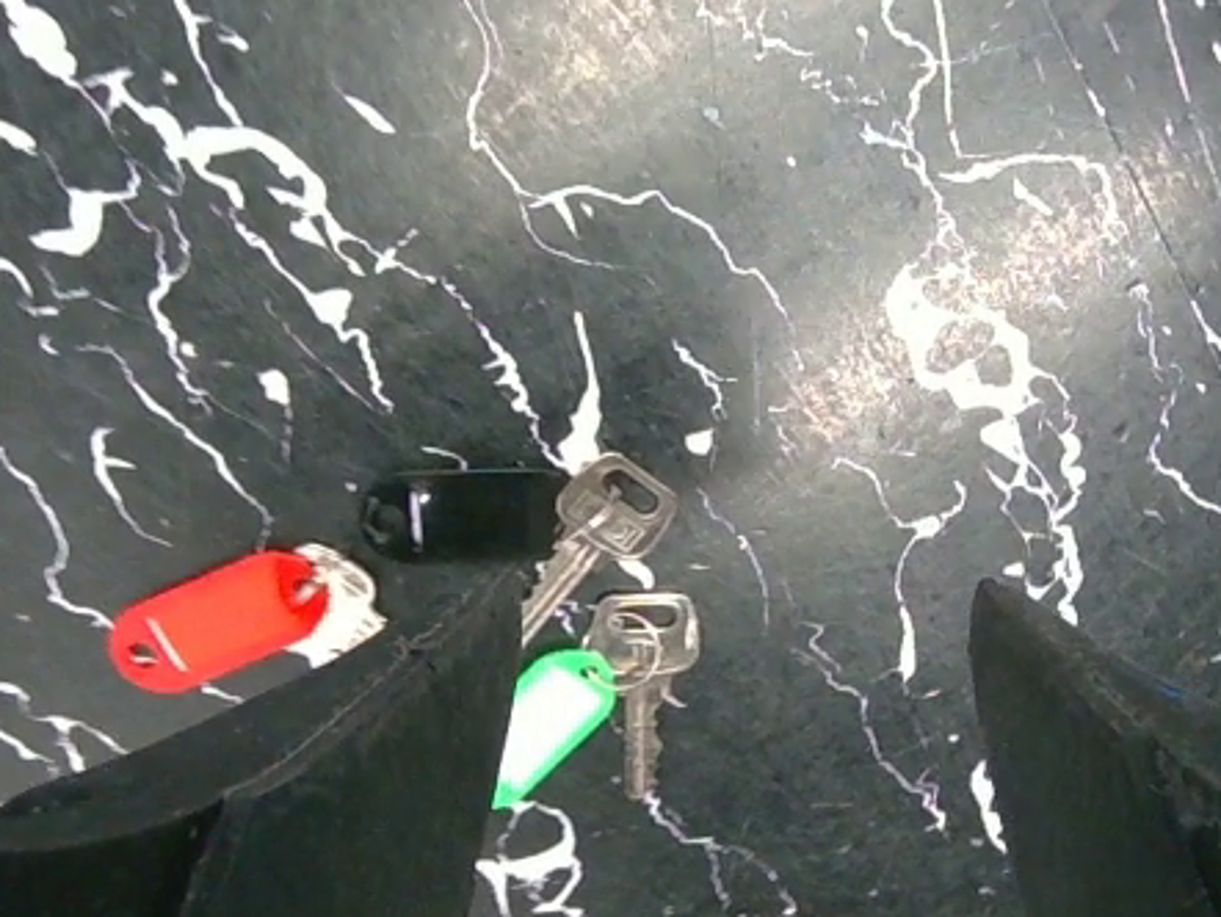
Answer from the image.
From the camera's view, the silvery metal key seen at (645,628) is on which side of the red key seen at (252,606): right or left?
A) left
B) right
B
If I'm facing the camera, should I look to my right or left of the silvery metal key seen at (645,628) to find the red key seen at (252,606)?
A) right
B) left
A
